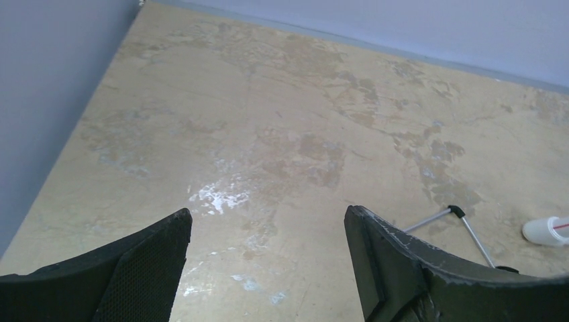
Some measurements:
### Of the two, point column 112, row 164 and point column 366, row 274, which is closest to the camera?
The nearer one is point column 366, row 274.

### Depth estimate for point column 435, row 282, please. Report lengths in metres.
Maybe 0.06 m.

### Quick one: depth of point column 357, row 61? Report lengths in metres.
I'd say 0.53 m.

### What distance is there between point column 357, row 61 and point column 366, row 274? Report lengths in metres.
Around 0.49 m.

### What's the distance to point column 410, row 241 from the camera position? Report lengths in metres.
0.10 m from the camera.

